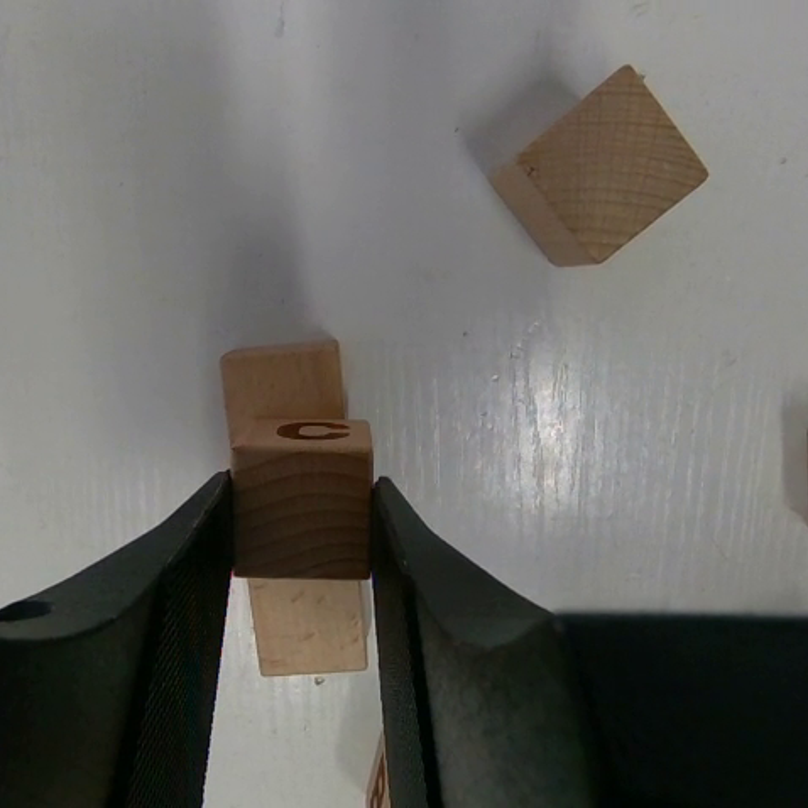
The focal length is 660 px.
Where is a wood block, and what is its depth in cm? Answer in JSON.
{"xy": [614, 164], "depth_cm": 13.9}
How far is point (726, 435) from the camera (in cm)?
17.8
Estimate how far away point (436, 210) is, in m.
0.169
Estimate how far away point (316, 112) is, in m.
0.166
